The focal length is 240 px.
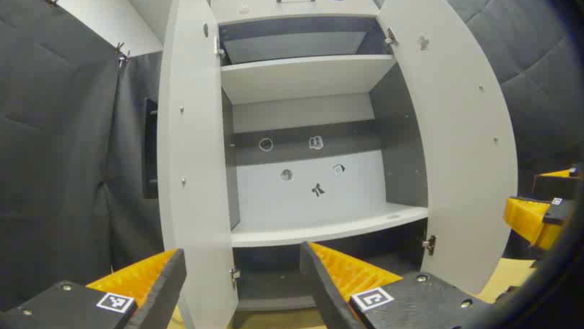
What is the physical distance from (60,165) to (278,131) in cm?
96.3

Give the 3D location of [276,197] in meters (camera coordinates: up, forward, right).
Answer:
(-0.121, 0.730, -0.046)

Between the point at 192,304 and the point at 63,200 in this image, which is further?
the point at 63,200

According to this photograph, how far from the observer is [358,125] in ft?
2.524

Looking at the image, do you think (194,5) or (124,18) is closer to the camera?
(194,5)

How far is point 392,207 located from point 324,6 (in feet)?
2.346

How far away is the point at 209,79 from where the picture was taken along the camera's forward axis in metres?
0.403

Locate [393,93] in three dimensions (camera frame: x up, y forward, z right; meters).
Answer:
(0.222, 0.617, 0.314)

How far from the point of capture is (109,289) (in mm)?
73

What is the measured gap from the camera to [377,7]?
561 mm

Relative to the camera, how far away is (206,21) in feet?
1.306

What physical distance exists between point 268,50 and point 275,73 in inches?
8.58

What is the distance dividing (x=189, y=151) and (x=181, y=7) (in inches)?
10.32

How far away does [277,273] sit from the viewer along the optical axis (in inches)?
25.07

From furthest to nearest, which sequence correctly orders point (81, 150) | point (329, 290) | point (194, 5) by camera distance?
1. point (81, 150)
2. point (194, 5)
3. point (329, 290)

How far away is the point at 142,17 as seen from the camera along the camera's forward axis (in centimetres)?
170.8

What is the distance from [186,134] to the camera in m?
0.277

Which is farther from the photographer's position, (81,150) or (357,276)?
(81,150)

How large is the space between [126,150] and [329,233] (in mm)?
916

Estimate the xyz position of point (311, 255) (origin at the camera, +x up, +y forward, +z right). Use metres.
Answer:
(-0.068, 0.141, 0.015)

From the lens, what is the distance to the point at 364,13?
21.87 inches

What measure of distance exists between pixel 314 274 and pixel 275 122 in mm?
664

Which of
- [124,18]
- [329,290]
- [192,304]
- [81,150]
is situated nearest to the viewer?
[329,290]
